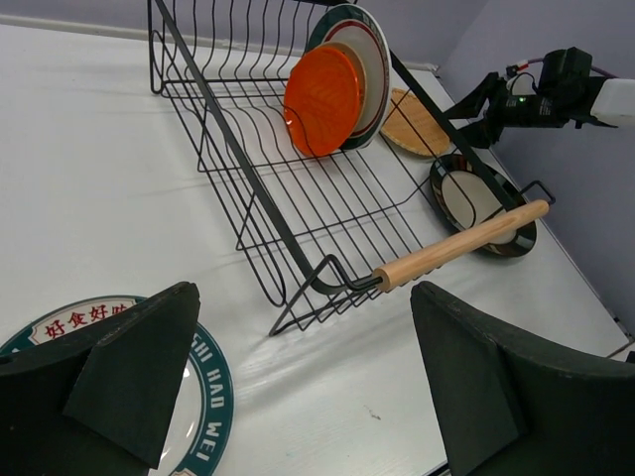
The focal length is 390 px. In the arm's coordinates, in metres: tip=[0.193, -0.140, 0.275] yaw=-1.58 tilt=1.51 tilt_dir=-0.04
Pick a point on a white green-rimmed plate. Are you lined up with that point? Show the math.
White green-rimmed plate: at (196, 438)
Going straight down, the gripper lands at: (211, 417)
Offset right in the image ≈ -0.010 m
Offset up in the image ≈ -0.017 m
Image right, in the arm's axes = (cos(yaw), sin(yaw)) = (cos(-1.58), sin(-1.58)) = (-0.009, -1.000)
Image up, in the arm's axes = (-sin(yaw), cos(yaw)) = (1.000, -0.009)
Move = offset right × image right + offset up × image up = -0.010 × (-0.009, -1.000) + (-0.017) × (1.000, -0.009) = (-0.017, 0.010) m
Target = tip + move = (0.193, -0.140) + (-0.017, 0.010) = (0.176, -0.130) m
Length of the move = √((-0.017)² + 0.010²) = 0.01972 m
Lined up (within 0.02 m)? 0.01972 < 0.02, so yes
